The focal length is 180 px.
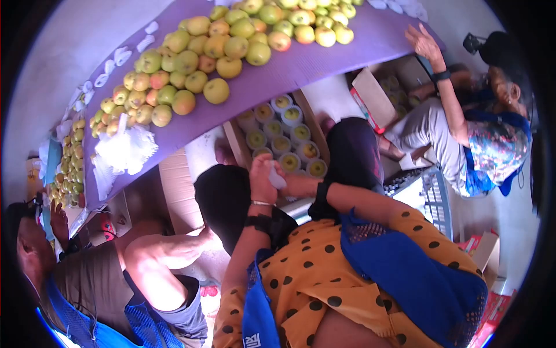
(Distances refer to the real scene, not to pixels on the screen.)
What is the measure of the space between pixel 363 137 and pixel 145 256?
59.5 cm

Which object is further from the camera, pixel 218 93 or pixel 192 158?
pixel 192 158

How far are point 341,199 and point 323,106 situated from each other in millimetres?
630

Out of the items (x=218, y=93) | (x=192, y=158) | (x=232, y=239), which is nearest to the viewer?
(x=218, y=93)

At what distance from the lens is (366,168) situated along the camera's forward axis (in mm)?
363

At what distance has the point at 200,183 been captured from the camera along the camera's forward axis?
424 mm

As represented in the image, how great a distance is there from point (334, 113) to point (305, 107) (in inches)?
11.67

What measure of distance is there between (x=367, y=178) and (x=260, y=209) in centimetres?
25.3

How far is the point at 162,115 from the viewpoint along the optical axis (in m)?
0.389

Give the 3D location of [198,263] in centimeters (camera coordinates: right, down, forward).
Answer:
(-41.0, 50.1, 82.4)

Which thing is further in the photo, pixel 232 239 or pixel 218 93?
pixel 232 239

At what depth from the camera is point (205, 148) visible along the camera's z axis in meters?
0.874

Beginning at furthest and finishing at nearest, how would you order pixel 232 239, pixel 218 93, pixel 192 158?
pixel 192 158
pixel 232 239
pixel 218 93

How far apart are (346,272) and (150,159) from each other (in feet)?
1.753

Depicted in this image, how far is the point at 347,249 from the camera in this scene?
0.217 m

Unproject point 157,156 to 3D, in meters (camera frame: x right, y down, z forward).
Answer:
(-0.330, -0.047, 0.434)

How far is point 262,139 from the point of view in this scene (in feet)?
2.455

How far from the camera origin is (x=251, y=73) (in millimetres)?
423

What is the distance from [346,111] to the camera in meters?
0.827

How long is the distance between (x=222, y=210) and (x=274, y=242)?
154 mm

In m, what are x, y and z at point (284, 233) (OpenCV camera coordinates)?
(0.027, 0.137, 0.384)

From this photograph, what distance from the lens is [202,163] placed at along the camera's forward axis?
879 millimetres
